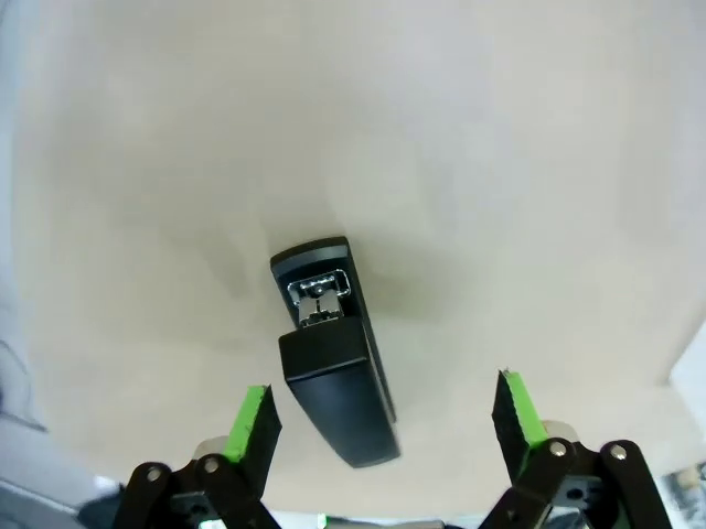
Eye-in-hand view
What's the depth of the stapler located at [332, 354] in this frame?
About 4.7 inches
Does pixel [313, 500] fall at a range of less than 8 inches from the camera?
No
Ranking pixel [595, 19] and pixel [164, 331] by distance from the camera, which comes out farther?
Pixel [164, 331]
camera to pixel [12, 187] distance pls
About 5.0 inches
Depth reading at pixel [119, 255]?
About 6.0 inches
What distance is pixel [41, 100] from the camera at?
About 4.4 inches
Estimate the camera's range to pixel [301, 429].
About 8.7 inches
